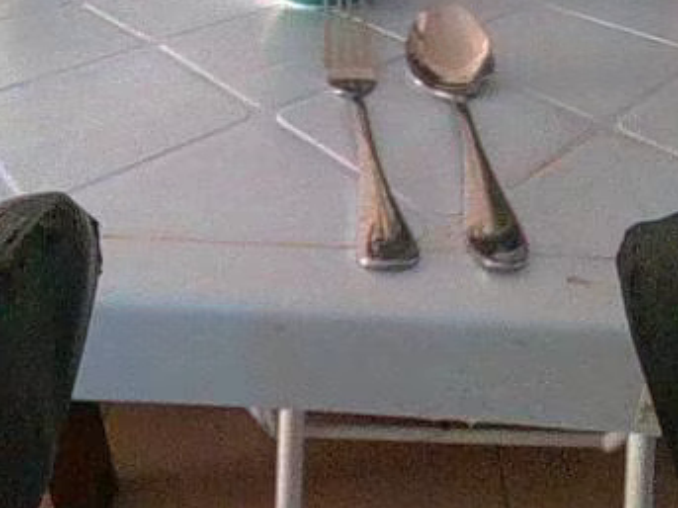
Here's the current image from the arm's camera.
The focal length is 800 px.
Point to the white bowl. white bowl not visible
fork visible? yes
